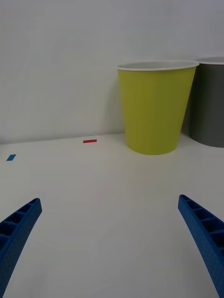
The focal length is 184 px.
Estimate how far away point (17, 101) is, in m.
0.582
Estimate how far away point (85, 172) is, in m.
0.472
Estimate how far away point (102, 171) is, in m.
0.474
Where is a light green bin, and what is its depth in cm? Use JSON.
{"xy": [155, 109], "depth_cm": 44.9}
